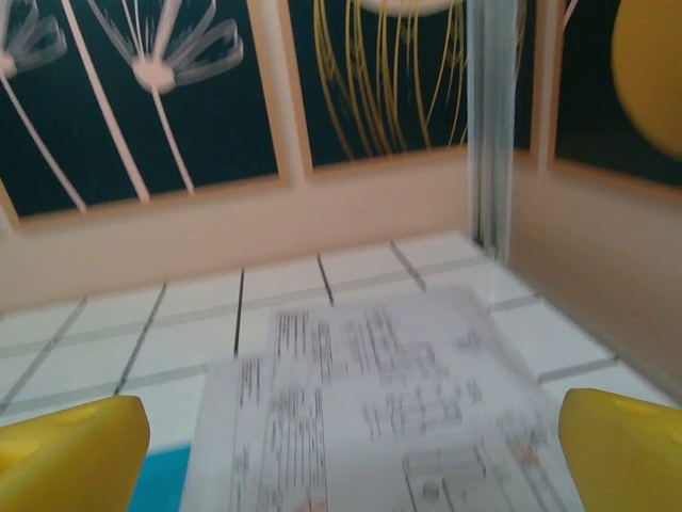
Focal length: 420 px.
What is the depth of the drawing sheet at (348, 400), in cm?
31.2
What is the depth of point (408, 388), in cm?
31.5
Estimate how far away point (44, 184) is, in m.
0.480
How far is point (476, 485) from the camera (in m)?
0.238
